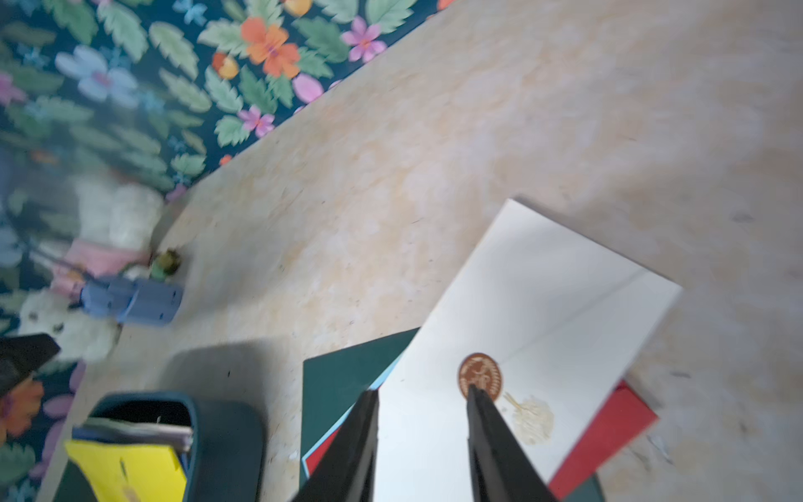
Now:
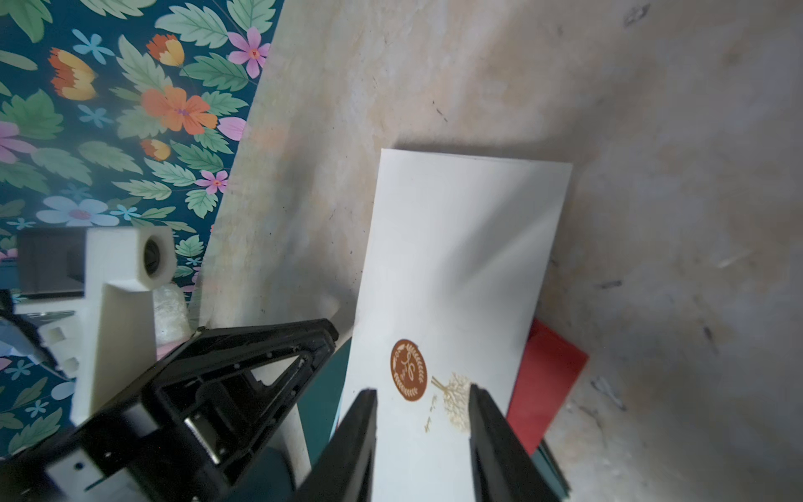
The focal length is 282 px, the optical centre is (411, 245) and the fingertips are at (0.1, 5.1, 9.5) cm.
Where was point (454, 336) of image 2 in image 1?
[542, 369]
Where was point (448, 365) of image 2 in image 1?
[527, 388]
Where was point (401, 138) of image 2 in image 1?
[521, 196]
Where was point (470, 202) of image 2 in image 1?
[586, 275]
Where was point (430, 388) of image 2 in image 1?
[501, 400]
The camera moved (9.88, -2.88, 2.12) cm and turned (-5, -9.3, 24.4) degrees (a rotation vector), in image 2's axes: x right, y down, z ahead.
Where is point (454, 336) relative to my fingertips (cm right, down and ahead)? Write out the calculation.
Match in image 1: (542, 369)
Lens distortion: small
Without the rotation = (542, 369) rotated by (5, 9.3, -24.4) degrees = (637, 273)
Disparity in x = 637 - 454 = 183 px
Pixels from centre = 637 - 411 = 226 px
Depth = (focal length * move right - pixels from centre * move ahead) / disparity = (282 * 9.88 - 226 * 2.12) / 183 = (2786.16 - 479.12) / 183 = 2307.04 / 183 = 12.6 cm
Right of the camera ≈ 1.9 cm
Down from the camera ≈ 3.8 cm
From the fingertips = (right, down, depth) - fingertips = (1.9, 3.8, 12.6) - (0.1, 5.1, 9.5) = (1.8, -1.3, 3.1) cm
Would the fingertips close on that exact spot? no
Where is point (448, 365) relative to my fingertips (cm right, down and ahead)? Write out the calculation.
Match in image 1: (527, 388)
Lens distortion: small
Without the rotation = (527, 388) rotated by (5, 9.3, -24.4) degrees = (628, 298)
Disparity in x = 628 - 448 = 180 px
Pixels from centre = 628 - 411 = 217 px
Depth = (focal length * move right - pixels from centre * move ahead) / disparity = (282 * 9.88 - 217 * 2.12) / 180 = (2786.16 - 460.04) / 180 = 2326.12 / 180 = 12.9 cm
Right of the camera ≈ 1.7 cm
Down from the camera ≈ 5.2 cm
From the fingertips = (right, down, depth) - fingertips = (1.7, 5.2, 12.9) - (0.1, 5.1, 9.5) = (1.6, 0.1, 3.4) cm
Would the fingertips close on that exact spot? no
